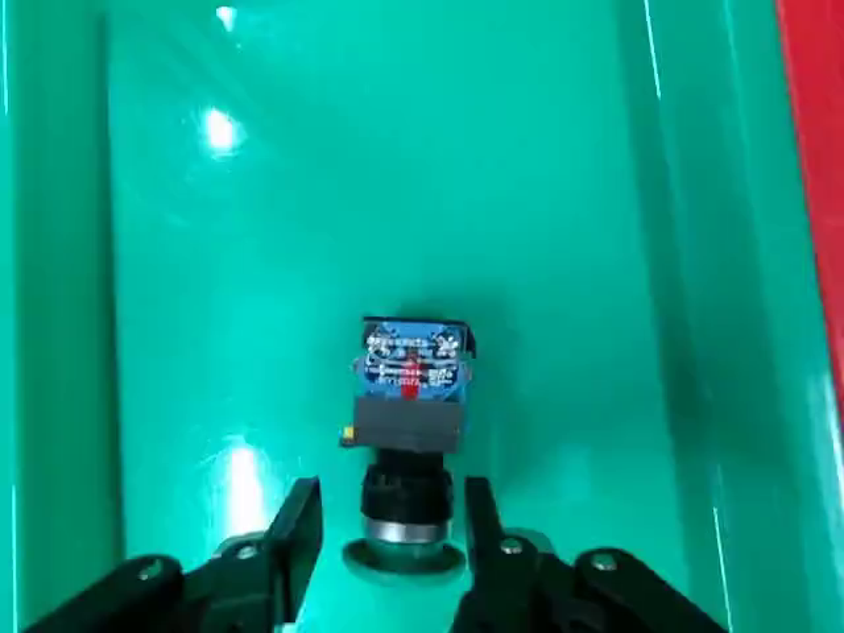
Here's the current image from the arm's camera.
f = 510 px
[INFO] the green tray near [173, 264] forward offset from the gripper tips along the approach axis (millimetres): 49
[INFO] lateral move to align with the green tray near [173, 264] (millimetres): left 88
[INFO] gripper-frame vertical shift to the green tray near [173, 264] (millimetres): up 70
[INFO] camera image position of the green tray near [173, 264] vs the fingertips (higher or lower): higher
